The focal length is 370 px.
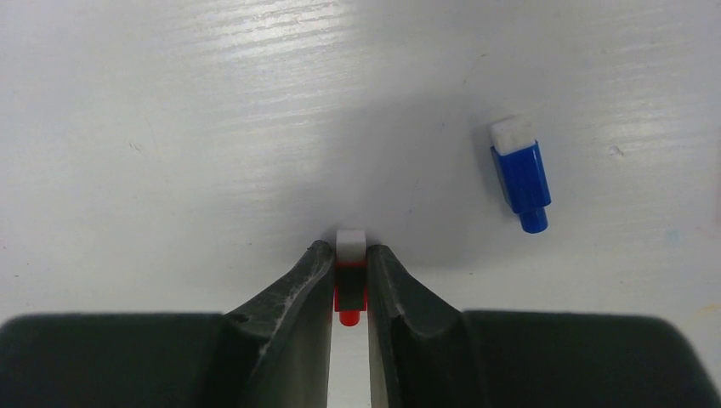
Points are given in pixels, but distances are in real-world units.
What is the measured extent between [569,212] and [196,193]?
0.462 feet

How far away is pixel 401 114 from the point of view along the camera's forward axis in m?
0.122

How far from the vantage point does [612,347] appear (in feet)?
0.104

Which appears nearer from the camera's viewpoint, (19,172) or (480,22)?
(480,22)

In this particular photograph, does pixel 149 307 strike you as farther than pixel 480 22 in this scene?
Yes

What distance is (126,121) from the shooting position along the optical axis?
0.427 feet

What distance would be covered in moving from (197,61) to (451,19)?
81 mm

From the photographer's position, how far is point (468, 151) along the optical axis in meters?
0.127

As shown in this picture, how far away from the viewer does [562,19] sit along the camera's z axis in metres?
0.106

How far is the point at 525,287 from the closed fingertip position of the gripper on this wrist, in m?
0.074

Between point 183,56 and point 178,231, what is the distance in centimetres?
7.0

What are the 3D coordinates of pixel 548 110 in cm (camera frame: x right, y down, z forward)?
(6.2, -3.0, 11.8)

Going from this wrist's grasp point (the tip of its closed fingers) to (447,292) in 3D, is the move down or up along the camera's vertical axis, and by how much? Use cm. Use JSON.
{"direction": "down", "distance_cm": 2.0}

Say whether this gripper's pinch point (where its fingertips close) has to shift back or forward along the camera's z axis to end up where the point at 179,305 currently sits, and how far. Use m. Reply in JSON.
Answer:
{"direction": "forward", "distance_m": 0.020}

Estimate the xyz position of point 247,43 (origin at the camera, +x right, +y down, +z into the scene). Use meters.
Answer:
(-0.035, -0.050, 0.116)

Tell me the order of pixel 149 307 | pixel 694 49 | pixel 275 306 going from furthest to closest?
pixel 149 307 > pixel 694 49 > pixel 275 306

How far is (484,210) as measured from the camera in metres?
0.136

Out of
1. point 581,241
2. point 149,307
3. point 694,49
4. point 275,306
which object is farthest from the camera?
point 149,307

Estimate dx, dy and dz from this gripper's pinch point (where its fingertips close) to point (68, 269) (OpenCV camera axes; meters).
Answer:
(-0.129, 0.012, 0.015)

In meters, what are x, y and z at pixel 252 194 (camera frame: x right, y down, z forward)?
(-0.040, -0.003, 0.140)

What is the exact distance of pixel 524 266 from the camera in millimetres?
146

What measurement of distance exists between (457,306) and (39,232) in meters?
0.183

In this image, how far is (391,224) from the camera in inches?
5.59

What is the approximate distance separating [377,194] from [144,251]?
0.104m

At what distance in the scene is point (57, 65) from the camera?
0.123m

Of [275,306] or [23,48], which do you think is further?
[23,48]
